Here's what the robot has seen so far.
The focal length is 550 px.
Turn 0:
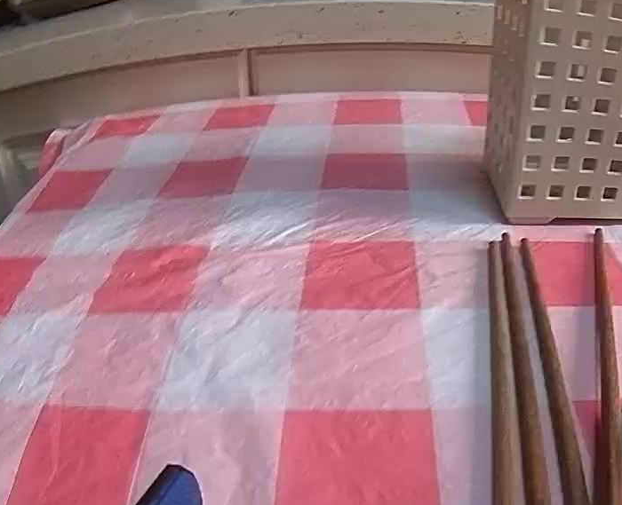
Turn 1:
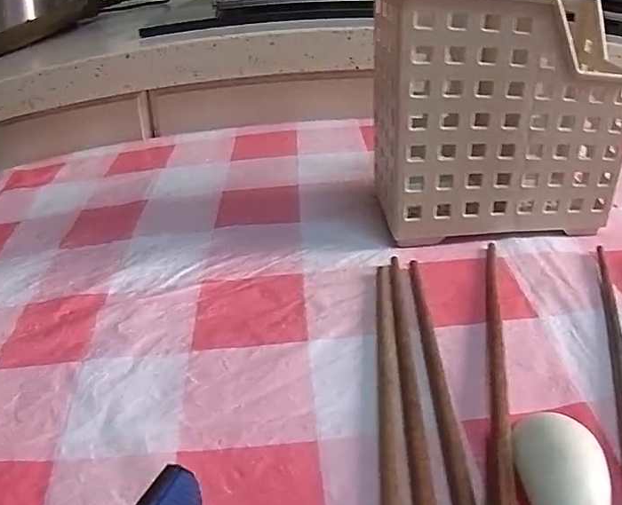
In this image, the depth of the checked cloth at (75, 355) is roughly twenty-six centimetres.
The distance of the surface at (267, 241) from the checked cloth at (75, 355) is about thirteen centimetres.
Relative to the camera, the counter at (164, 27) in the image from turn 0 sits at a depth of forty-seven centimetres.
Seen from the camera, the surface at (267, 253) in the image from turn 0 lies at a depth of twenty-nine centimetres.
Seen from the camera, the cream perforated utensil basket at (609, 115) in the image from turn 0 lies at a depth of twenty-five centimetres.
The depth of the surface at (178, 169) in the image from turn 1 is forty-five centimetres.
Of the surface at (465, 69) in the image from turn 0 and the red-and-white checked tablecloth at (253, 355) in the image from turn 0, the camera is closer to the red-and-white checked tablecloth at (253, 355) in the image from turn 0.
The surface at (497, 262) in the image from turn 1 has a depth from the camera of thirty centimetres.
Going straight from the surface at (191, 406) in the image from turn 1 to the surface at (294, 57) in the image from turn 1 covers thirty-four centimetres.
